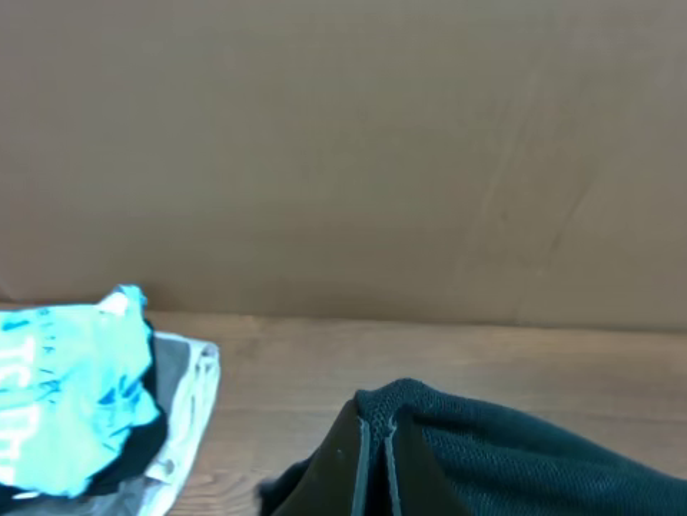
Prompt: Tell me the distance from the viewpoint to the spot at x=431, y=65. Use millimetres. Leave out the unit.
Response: 461

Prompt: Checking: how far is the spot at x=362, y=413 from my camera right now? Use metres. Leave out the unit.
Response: 0.087

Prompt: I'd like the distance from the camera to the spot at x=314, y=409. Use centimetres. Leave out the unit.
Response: 67.5

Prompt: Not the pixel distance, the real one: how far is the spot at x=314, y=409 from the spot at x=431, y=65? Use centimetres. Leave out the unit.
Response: 48.2

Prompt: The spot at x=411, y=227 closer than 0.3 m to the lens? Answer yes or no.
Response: no

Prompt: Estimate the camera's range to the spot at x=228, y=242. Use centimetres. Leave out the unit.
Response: 65.3

